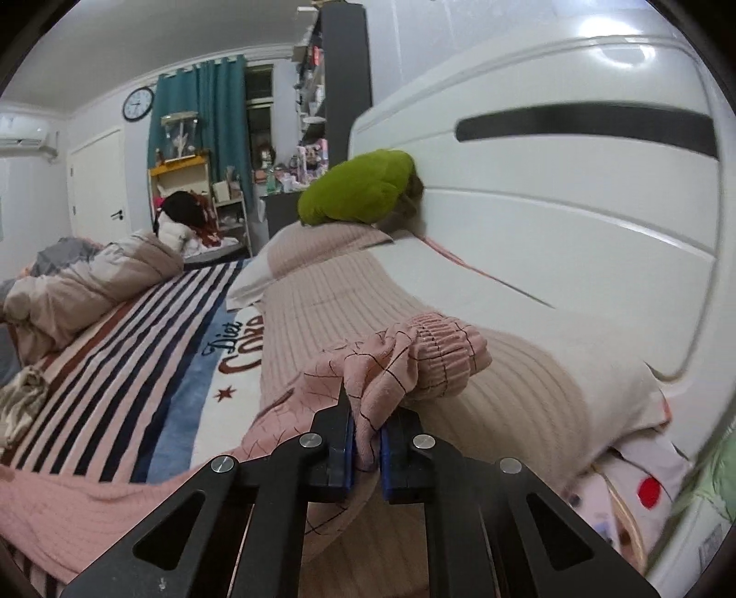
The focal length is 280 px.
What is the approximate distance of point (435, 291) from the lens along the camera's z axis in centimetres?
45.6

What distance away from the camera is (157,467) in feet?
0.845

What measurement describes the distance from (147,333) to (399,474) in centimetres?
80.3

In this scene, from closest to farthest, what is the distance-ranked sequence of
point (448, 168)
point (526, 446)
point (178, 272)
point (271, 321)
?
point (526, 446), point (271, 321), point (448, 168), point (178, 272)

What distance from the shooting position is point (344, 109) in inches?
46.66

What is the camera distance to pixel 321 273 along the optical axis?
588 millimetres

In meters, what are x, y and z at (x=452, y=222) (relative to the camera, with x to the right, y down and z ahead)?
(0.199, -0.201, 0.582)

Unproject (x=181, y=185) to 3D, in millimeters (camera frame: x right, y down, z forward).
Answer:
(-1795, -1278, 2184)

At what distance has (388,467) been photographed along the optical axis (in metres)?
0.072

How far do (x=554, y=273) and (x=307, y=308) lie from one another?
0.406 meters

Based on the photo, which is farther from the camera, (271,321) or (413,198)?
(413,198)

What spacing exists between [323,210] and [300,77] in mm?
2235

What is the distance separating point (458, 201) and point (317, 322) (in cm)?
39.2

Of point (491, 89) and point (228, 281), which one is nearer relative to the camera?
point (491, 89)

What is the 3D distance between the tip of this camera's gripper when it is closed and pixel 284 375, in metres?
0.241

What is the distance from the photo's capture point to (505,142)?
0.390 m

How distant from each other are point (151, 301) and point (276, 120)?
2509 mm

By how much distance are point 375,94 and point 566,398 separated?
156.1 centimetres

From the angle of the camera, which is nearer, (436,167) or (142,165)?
(436,167)

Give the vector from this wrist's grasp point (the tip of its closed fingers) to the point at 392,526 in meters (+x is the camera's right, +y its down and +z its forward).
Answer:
(0.018, 0.098, 0.013)

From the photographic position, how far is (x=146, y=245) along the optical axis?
889mm

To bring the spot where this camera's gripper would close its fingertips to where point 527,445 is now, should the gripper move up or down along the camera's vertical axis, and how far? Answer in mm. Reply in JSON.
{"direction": "down", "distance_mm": 56}

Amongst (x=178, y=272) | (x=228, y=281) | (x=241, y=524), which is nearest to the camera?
(x=241, y=524)

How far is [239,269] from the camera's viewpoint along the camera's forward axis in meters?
1.070

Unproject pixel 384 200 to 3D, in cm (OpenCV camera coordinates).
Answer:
(5.4, -26.8, 63.4)

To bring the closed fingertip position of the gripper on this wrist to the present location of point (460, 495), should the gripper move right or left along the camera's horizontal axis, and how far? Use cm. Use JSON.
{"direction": "right", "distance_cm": 2.3}

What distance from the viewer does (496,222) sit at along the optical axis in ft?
1.489
